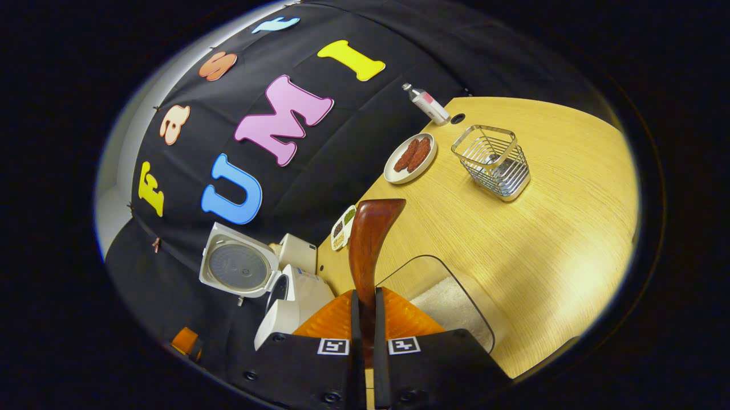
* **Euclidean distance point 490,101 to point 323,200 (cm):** 77
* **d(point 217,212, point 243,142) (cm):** 40
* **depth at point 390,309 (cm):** 10
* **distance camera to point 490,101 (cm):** 34
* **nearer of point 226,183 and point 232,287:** point 232,287
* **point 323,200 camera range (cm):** 78
